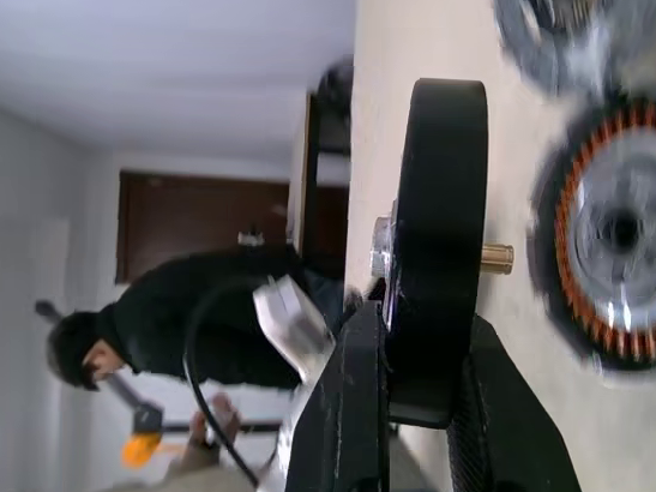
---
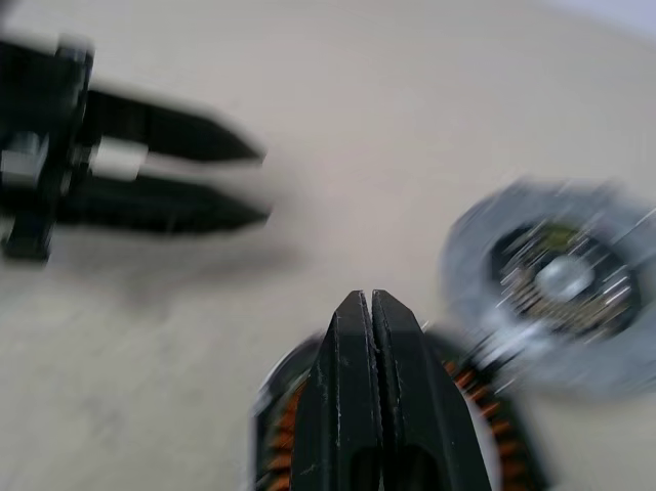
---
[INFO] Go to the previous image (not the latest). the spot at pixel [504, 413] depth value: 0.067 metres
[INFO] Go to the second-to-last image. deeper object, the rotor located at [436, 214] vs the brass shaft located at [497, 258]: the brass shaft
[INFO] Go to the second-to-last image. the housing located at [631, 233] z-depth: 0.151 metres
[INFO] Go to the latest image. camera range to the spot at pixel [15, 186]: 0.136 metres
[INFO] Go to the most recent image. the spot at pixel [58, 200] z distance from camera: 0.143 metres
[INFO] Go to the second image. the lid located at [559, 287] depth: 0.154 metres
